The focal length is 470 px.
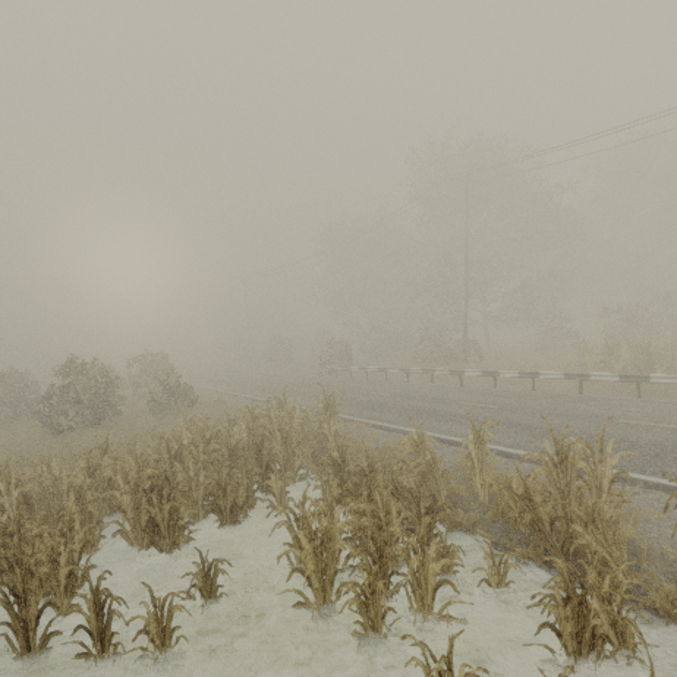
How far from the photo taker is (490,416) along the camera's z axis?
15.4 m

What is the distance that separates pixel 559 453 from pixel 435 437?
22.8ft

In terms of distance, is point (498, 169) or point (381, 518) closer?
point (381, 518)

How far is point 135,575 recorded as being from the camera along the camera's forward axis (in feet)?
27.0

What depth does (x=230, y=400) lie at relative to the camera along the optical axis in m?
27.1

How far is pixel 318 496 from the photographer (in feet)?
38.5

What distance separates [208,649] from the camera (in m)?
6.32

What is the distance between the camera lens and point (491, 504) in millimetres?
9073

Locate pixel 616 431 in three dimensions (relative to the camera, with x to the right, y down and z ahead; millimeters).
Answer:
(6975, 2449, 12408)

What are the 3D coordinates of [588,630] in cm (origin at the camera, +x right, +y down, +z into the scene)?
(259, 308, 489)

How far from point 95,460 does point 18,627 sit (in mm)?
5145

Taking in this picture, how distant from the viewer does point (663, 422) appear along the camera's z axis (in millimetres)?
12801

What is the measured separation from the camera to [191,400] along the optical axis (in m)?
24.6

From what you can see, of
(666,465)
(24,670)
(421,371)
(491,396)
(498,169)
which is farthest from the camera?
(498,169)

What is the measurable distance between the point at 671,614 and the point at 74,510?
9530mm

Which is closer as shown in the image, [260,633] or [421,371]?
[260,633]

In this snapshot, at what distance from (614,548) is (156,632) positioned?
19.8 ft

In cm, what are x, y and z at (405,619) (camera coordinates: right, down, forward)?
(100, 431, 690)

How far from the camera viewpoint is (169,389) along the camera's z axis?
24.0 meters

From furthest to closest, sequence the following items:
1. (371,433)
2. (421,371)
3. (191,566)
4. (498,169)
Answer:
(498,169), (421,371), (371,433), (191,566)

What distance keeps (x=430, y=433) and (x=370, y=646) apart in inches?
357

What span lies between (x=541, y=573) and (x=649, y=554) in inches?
57.9

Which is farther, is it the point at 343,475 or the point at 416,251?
the point at 416,251
